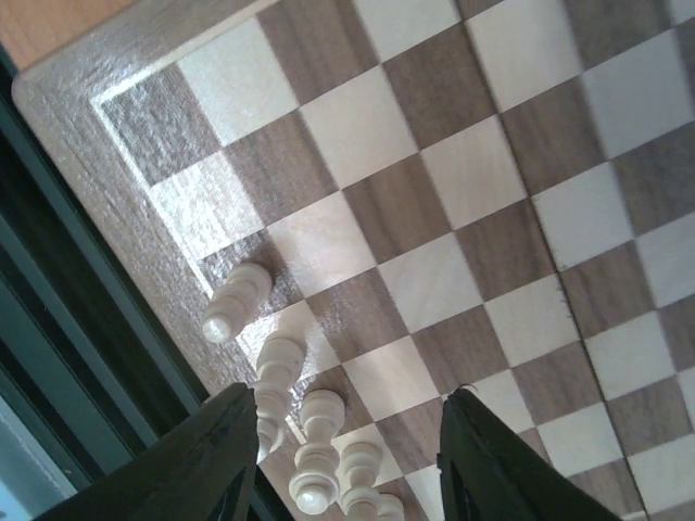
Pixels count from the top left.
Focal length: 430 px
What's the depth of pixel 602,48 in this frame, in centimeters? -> 13 cm.
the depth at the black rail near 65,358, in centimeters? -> 20 cm.
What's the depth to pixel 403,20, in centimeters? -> 13 cm.
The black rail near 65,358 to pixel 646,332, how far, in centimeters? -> 25 cm.
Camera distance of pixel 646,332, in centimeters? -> 16 cm.
